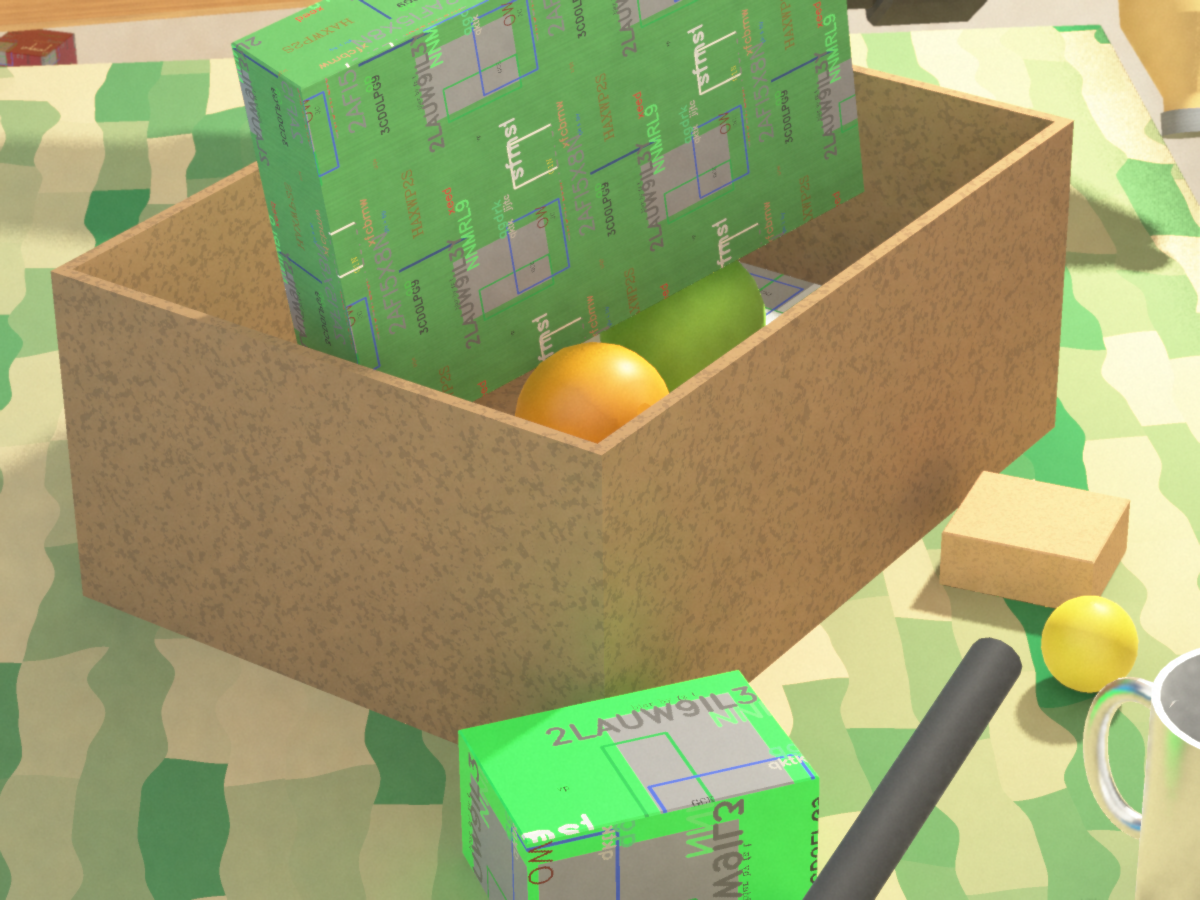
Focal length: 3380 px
the ball at (1089, 643) to the mug at (1165, 777) straight line: 0.19 meters
larger camera distance point (878, 28) or the ball at (1089, 643): Point (878, 28)
the mug at (1165, 777) depth from viewpoint: 1.30 meters
distance from camera to point (416, 789): 1.45 meters
the box at (641, 799) depth from viewpoint: 1.33 meters
depth reading for point (438, 734): 1.48 meters
